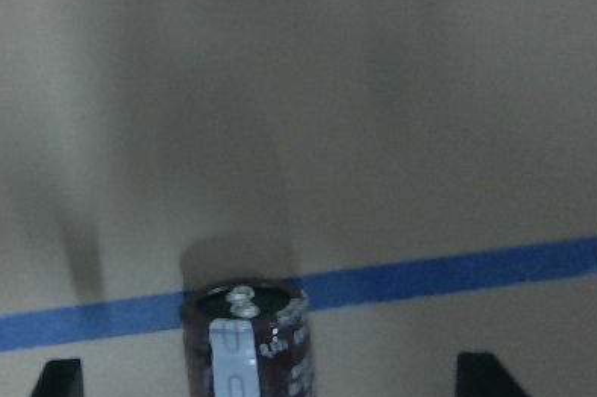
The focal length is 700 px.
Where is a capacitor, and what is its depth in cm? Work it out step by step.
Position in the image: (244, 326)
Endpoints: (192, 392), (313, 381)
Size in the image = √((313 - 192)² + (392 - 381)²) = 121 px
True size ≈ 3.1 cm
Depth = focal length × true size / size in the image = 700 × 3.1 / 121 = 17.9 cm
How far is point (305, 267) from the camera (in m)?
0.183
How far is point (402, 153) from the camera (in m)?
0.178
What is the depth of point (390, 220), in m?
0.180
